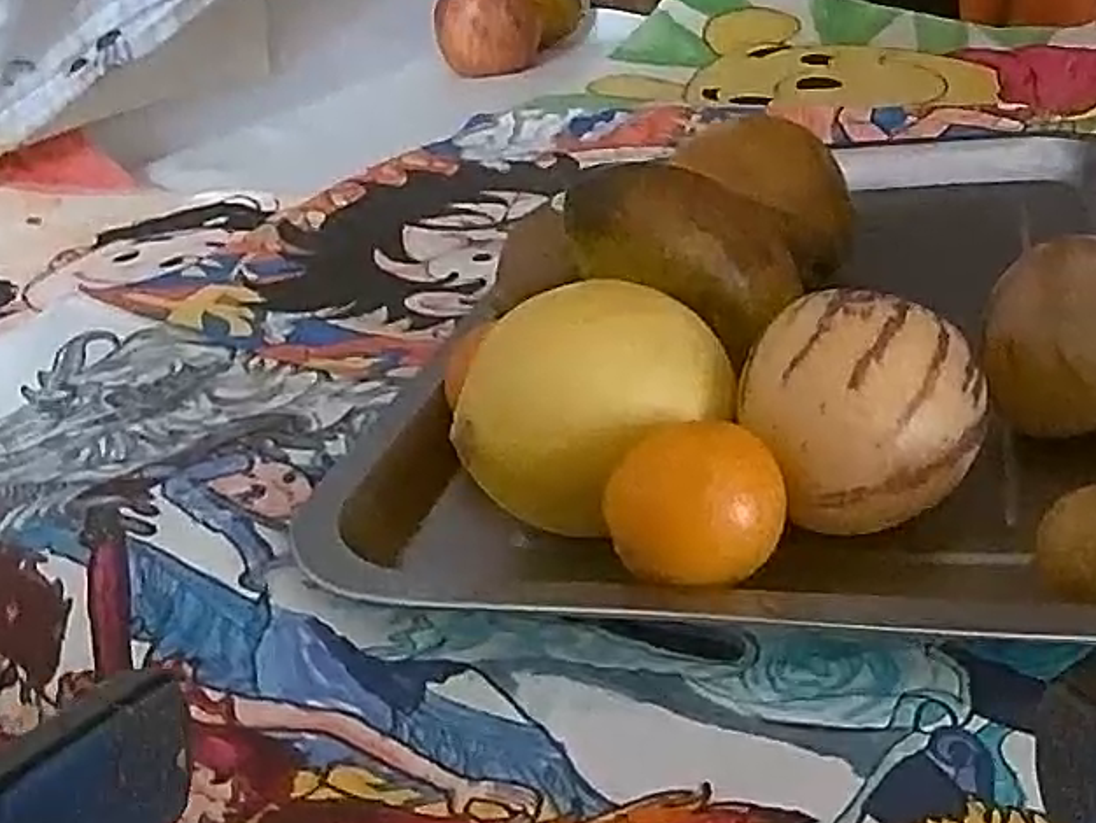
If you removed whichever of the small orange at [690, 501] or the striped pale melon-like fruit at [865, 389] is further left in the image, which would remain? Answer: the striped pale melon-like fruit
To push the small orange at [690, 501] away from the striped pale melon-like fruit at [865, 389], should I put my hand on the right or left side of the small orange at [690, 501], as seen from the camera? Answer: right
